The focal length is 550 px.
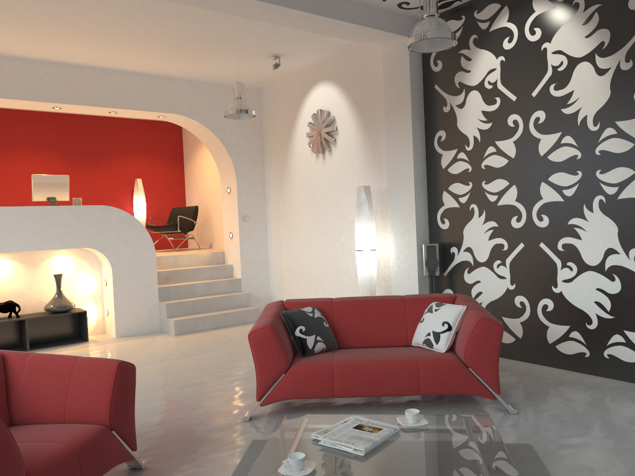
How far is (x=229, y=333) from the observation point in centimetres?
713

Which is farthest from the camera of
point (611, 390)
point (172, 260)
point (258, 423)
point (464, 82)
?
point (172, 260)

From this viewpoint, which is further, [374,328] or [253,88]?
[253,88]

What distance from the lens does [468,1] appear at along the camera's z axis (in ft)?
17.8

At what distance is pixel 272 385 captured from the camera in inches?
153

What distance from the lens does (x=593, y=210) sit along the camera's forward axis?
4553 millimetres

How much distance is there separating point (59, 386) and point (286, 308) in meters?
1.97

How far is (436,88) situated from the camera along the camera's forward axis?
5795mm

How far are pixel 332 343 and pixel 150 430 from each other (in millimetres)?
1460

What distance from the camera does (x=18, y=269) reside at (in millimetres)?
6912

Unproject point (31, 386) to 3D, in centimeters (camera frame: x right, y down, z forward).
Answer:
(-157, 81, 302)

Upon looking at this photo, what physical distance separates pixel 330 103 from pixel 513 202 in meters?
3.01

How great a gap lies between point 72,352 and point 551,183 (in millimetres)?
5466

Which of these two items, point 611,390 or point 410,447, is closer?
point 410,447

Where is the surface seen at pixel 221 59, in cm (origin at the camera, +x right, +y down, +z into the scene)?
(-122, -225, 695)

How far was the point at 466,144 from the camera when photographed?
18.1 feet

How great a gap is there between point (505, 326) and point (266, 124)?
4863 mm

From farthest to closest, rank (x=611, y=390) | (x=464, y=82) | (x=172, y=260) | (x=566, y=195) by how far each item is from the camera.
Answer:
(x=172, y=260) → (x=464, y=82) → (x=566, y=195) → (x=611, y=390)

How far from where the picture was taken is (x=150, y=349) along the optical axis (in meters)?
6.41

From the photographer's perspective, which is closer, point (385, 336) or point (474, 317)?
point (474, 317)

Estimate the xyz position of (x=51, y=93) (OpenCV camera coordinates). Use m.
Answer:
(-3.26, -1.77, 6.74)

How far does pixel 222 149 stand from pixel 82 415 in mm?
5802

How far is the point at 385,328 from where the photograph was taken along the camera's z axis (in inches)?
175
